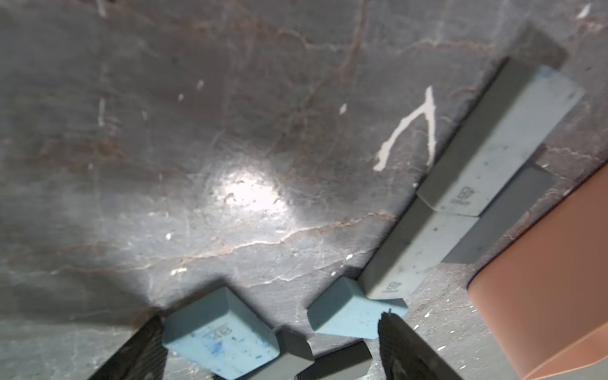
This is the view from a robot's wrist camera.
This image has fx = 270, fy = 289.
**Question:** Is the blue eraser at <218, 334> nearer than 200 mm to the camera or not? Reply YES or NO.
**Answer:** YES

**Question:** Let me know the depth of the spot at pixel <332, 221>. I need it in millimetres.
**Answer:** From the lens, the spot at pixel <332, 221> is about 92 mm away.

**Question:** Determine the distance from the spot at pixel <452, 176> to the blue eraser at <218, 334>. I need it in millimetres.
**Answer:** The distance of the spot at pixel <452, 176> from the blue eraser at <218, 334> is about 89 mm.

